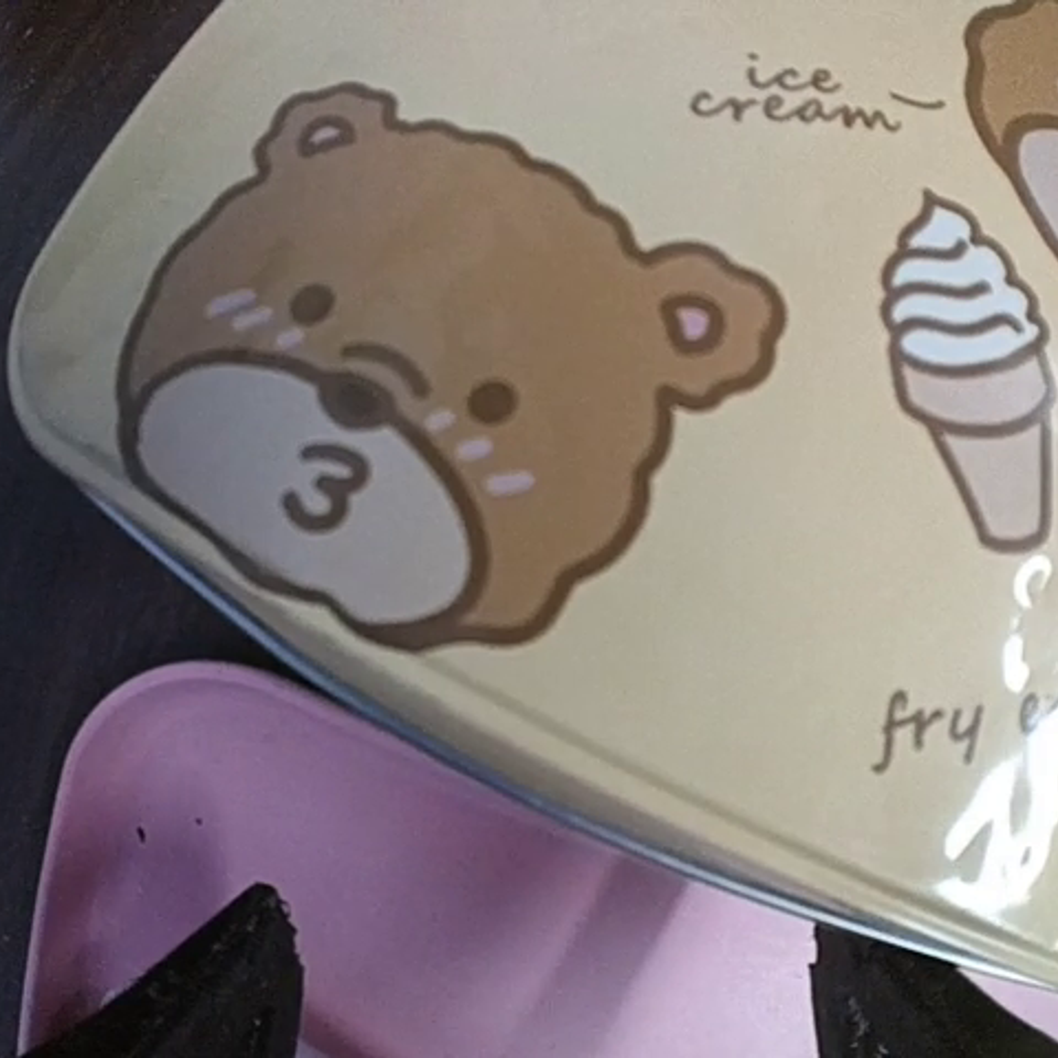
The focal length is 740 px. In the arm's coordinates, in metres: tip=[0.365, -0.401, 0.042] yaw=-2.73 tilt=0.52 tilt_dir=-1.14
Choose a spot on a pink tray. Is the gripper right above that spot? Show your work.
Pink tray: at (468, 931)
Going straight down, the gripper lands at: (557, 878)
Offset right in the picture: about -0.016 m
Offset up in the picture: about -0.011 m
Picture right, in the arm's axes = (cos(yaw), sin(yaw)) = (cos(-2.73), sin(-2.73)) = (-0.916, -0.400)
Picture up, in the arm's axes = (-sin(yaw), cos(yaw)) = (0.400, -0.916)
Move = offset right * picture right + offset up * picture up = -0.016 * (-0.916, -0.400) + (-0.011) * (0.400, -0.916) = (0.010, 0.016) m
Target = tip + move = (0.365, -0.401) + (0.010, 0.016) = (0.375, -0.385) m
Distance to move = sqrt(0.010^2 + 0.016^2) = 0.019 m
Lined up (within 0.02 m)? 0.019 < 0.02, so yes
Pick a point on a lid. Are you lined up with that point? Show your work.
Lid: at (702, 402)
Going straight down, the gripper lands at: (557, 878)
Offset right in the picture: about 0.013 m
Offset up in the picture: about 0.063 m
Picture right, in the arm's axes = (cos(yaw), sin(yaw)) = (cos(-2.73), sin(-2.73)) = (-0.916, -0.400)
Picture up, in the arm's axes = (-sin(yaw), cos(yaw)) = (0.400, -0.916)
Move = offset right * picture right + offset up * picture up = 0.013 * (-0.916, -0.400) + 0.063 * (0.400, -0.916) = (0.013, -0.063) m
Target = tip + move = (0.365, -0.401) + (0.013, -0.063) = (0.378, -0.464) m
Distance to move = sqrt(0.013^2 + (-0.063)^2) = 0.064 m
Lined up (within 0.02 m)? 0.064 >= 0.02, so no
